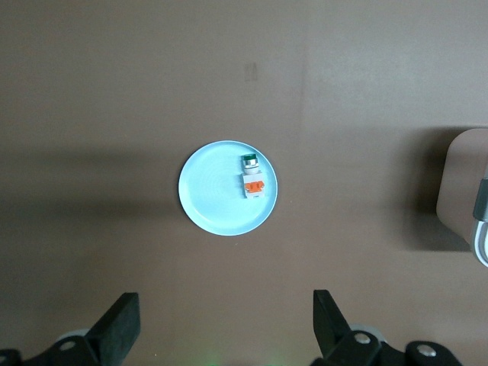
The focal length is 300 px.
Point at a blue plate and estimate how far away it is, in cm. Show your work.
Position in the image: (216, 203)
Endpoints: (178, 187), (277, 187)
Apparent size = 277 - 178 = 99 px
Physical size ≈ 18.4 cm
Distance = focal length · physical size / apparent size = 300 · 18.4 / 99 = 55.8 cm
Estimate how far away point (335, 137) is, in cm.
55.0
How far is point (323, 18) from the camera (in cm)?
49.8
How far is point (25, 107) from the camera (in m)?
0.52
